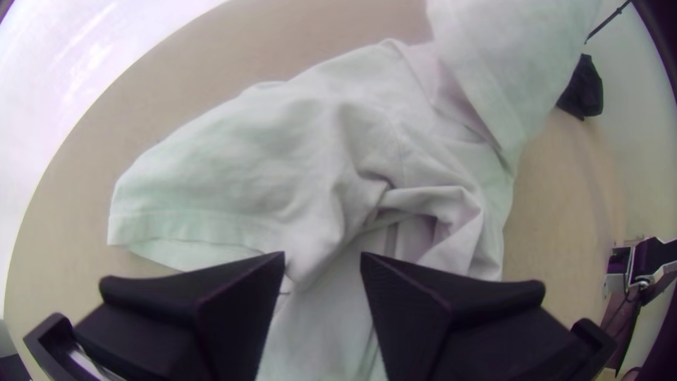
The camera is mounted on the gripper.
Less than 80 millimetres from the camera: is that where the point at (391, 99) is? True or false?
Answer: false
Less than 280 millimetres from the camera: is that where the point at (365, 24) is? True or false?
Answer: true
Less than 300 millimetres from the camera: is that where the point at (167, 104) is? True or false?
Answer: true
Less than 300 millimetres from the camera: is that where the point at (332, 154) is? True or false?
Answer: true
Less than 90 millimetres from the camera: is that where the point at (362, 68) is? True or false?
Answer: false
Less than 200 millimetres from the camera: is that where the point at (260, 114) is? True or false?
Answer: true
